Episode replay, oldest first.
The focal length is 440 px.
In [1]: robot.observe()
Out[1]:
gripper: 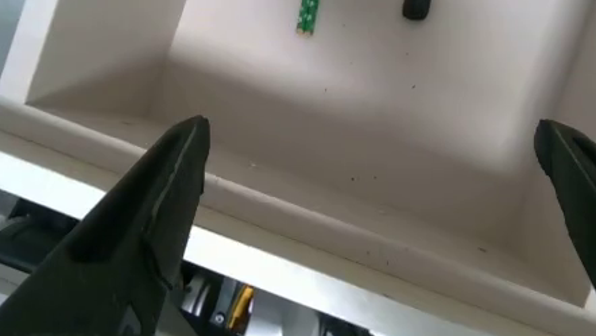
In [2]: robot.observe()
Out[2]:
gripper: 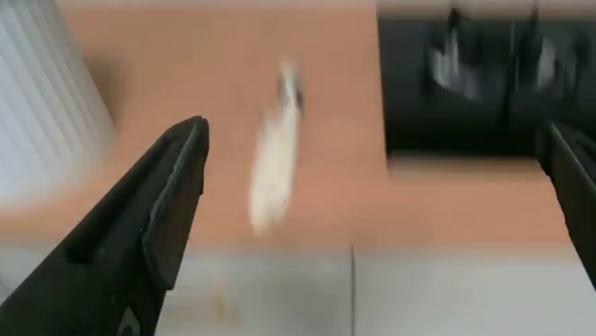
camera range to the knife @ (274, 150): 51.0 cm
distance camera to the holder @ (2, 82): 40.8 cm
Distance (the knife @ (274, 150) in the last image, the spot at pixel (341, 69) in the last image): 20.9 cm
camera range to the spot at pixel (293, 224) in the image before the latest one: 25.5 cm
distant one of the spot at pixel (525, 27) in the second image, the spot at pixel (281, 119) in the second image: the spot at pixel (525, 27) in the second image
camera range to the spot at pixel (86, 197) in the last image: 49.0 cm
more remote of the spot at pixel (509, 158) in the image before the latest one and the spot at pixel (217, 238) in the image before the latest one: the spot at pixel (509, 158) in the image before the latest one
